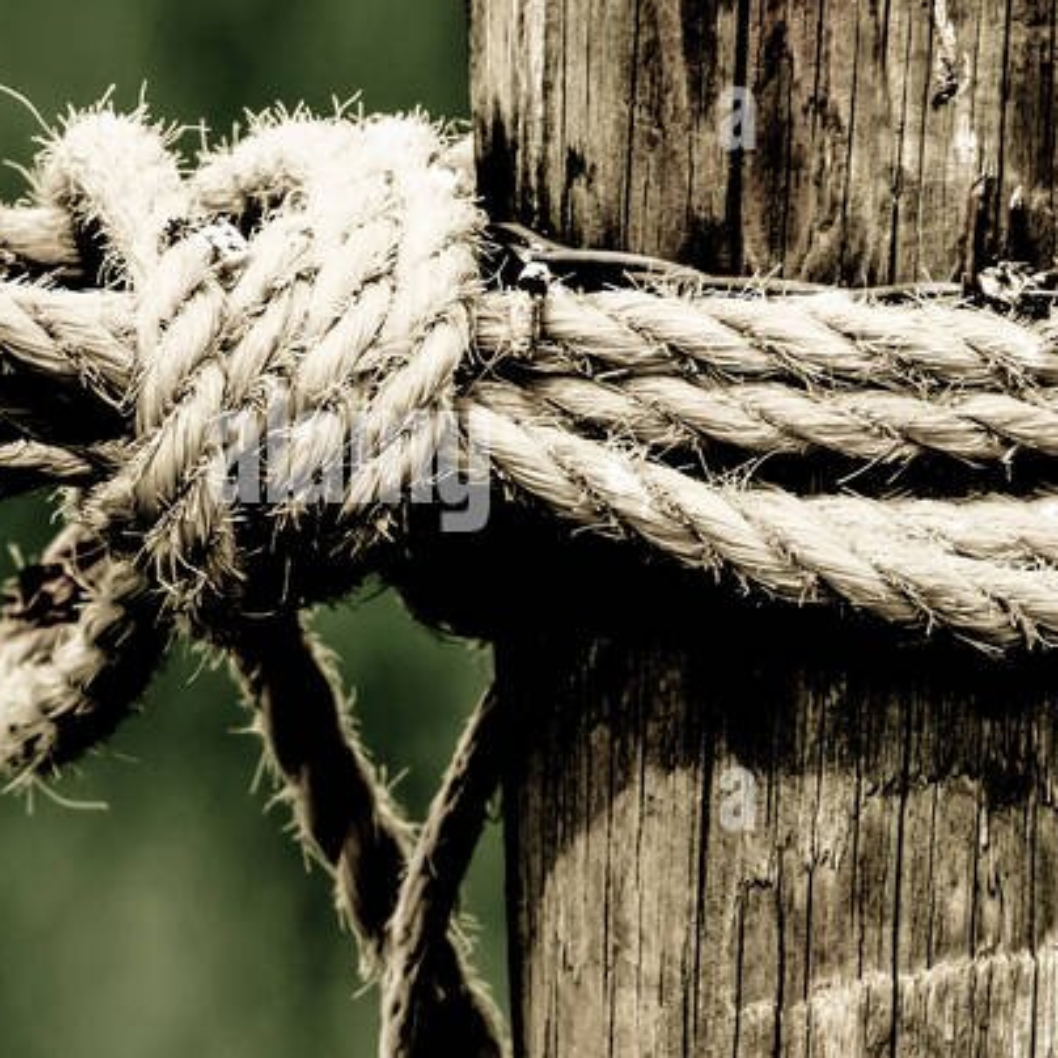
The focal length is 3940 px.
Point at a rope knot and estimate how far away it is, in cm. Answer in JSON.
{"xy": [247, 399], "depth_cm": 63.3}
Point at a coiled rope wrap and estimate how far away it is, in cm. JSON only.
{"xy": [370, 409], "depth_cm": 62.6}
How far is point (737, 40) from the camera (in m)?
0.640
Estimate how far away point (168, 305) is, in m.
0.644
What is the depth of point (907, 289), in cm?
63.9
